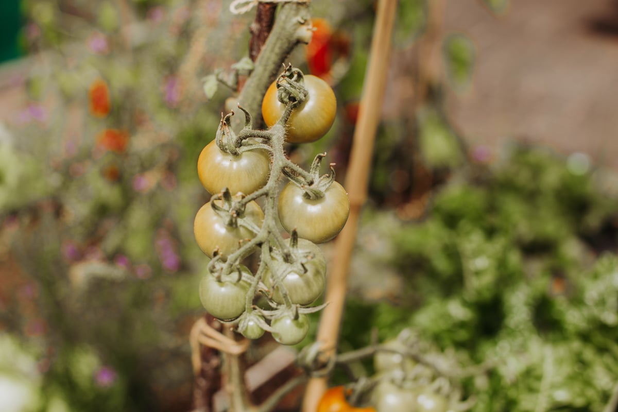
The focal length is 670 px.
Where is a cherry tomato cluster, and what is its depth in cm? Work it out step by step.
Pixel: (257, 223)
Endpoints: (253, 337), (287, 68)
Span in pixels = √((287 - 253)² + (337 - 68)²) = 271 px
Real span ≈ 11.5 cm
Distance = focal length · real span / span in pixels = 670 · 11.5 / 271 = 28.4 cm
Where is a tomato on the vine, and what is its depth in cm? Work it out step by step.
Pixel: (305, 113)
Endpoints: (262, 116), (336, 107)
Span in pixels = √((336 - 262)² + (116 - 107)²) = 75 px
Real span ≈ 3.2 cm
Distance = focal length · real span / span in pixels = 670 · 3.2 / 75 = 28.6 cm
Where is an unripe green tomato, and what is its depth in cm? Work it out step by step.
Pixel: (233, 170)
Endpoints: (197, 168), (269, 172)
Span in pixels = √((269 - 197)² + (172 - 168)²) = 72 px
Real span ≈ 3.0 cm
Distance = focal length · real span / span in pixels = 670 · 3.0 / 72 = 27.9 cm
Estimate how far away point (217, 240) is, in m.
0.283
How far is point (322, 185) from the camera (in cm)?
28.4
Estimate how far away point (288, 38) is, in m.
0.316
